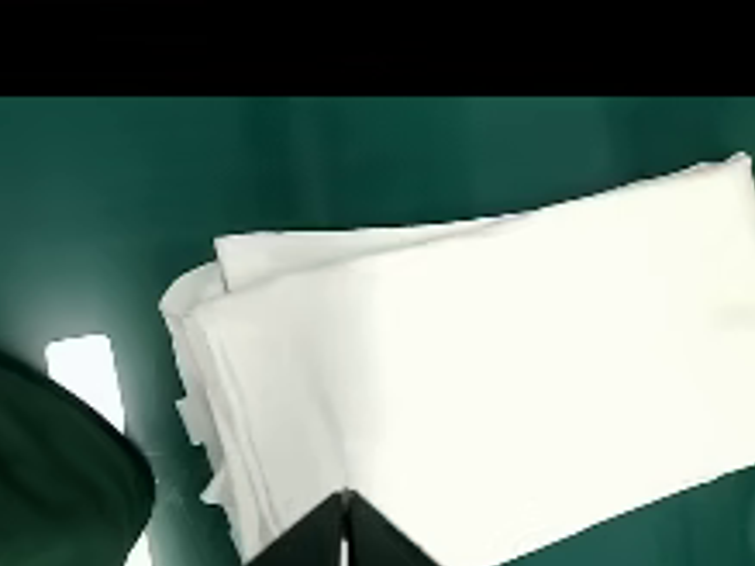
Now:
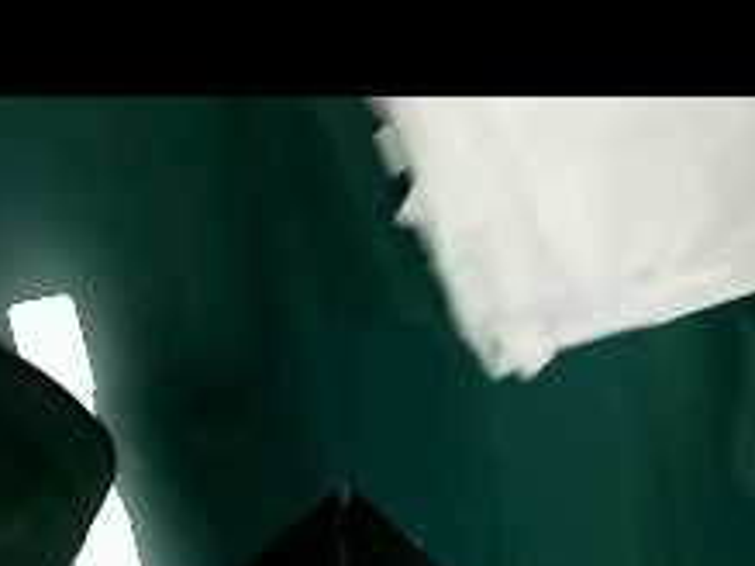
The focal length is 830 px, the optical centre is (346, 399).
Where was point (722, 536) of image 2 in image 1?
out of view
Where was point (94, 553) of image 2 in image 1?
out of view
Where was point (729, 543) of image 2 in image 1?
out of view
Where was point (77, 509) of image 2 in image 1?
[118, 537]
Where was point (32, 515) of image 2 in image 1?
[76, 541]
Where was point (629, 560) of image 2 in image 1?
out of view
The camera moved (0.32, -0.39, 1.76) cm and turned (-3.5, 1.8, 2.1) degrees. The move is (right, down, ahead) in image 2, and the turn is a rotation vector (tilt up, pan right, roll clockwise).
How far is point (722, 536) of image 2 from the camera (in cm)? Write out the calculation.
Same point in image 1: out of view, so can't triangulate
Estimated depth ≈ 49.4 cm
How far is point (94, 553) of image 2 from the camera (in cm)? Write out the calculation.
Same point in image 1: out of view, so can't triangulate
Estimated depth ≈ 41.2 cm
